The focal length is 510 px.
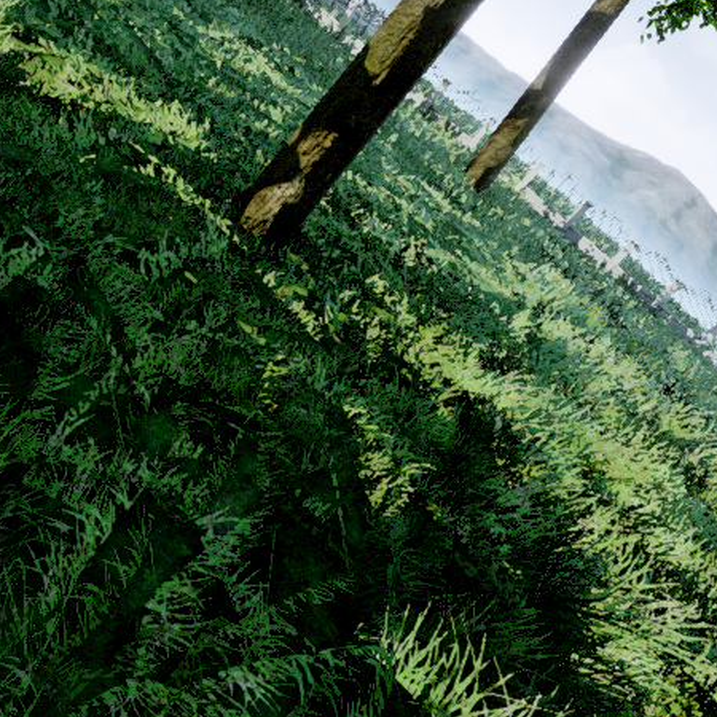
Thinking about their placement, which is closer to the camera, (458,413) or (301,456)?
(301,456)

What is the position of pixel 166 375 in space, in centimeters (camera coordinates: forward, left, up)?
(388, 152, -13)

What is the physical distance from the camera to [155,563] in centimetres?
293

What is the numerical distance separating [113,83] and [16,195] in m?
3.26

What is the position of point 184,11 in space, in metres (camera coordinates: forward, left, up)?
(11.66, 4.31, 8.57)

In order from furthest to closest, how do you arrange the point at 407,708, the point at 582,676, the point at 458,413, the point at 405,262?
the point at 405,262 → the point at 458,413 → the point at 582,676 → the point at 407,708

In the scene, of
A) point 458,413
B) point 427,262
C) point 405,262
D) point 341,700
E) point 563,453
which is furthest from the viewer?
point 427,262

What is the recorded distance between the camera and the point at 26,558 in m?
2.49

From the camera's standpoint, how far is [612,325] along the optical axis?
17.8 m

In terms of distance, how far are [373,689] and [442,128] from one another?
26.5 metres

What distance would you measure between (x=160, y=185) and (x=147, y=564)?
4.05 meters

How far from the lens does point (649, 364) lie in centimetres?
1666

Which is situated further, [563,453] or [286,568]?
[563,453]

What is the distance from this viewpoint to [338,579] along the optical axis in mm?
3748

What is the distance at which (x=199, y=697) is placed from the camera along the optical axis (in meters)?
2.62

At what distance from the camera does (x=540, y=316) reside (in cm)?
1249

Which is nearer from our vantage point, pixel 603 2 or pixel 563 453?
pixel 563 453

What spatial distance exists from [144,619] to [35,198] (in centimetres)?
360

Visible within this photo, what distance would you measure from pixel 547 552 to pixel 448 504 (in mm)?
1095

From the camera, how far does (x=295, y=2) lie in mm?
26739

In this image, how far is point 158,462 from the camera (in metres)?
3.35

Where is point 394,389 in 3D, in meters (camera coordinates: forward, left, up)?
(5.70, -0.36, -0.32)

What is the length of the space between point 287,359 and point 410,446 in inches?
63.1
